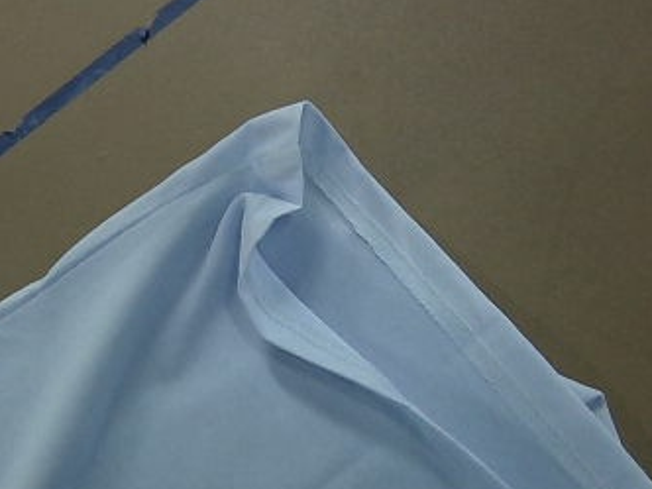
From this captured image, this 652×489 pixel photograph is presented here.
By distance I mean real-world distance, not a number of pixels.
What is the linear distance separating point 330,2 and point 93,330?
17.3 centimetres

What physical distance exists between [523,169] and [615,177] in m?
0.032

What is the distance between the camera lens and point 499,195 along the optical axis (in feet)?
1.148

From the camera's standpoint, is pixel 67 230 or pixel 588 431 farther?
pixel 67 230

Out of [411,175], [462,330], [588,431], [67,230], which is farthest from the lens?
[67,230]

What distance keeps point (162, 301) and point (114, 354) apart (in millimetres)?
29

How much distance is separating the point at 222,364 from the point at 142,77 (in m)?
0.142

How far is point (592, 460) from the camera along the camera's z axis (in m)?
0.308

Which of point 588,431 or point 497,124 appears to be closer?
point 588,431

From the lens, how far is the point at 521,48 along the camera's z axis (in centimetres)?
37.1

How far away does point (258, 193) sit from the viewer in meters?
0.372

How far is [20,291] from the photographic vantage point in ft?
1.232

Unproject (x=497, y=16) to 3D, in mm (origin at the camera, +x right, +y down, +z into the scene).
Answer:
(68, -90, 378)

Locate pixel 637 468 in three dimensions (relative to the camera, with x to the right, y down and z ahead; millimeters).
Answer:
(100, 73, 304)

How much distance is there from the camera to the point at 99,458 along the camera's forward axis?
1.132 ft

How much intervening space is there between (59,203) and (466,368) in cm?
19.0

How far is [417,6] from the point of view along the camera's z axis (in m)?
0.388

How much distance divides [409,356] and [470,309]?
0.028 metres

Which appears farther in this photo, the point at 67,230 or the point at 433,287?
the point at 67,230

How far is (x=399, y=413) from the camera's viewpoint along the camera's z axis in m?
0.327

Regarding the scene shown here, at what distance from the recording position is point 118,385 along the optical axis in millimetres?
354

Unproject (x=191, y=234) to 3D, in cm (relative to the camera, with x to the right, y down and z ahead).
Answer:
(-5.5, -0.4, 37.1)

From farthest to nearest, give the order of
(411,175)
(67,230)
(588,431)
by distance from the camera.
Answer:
(67,230) > (411,175) > (588,431)
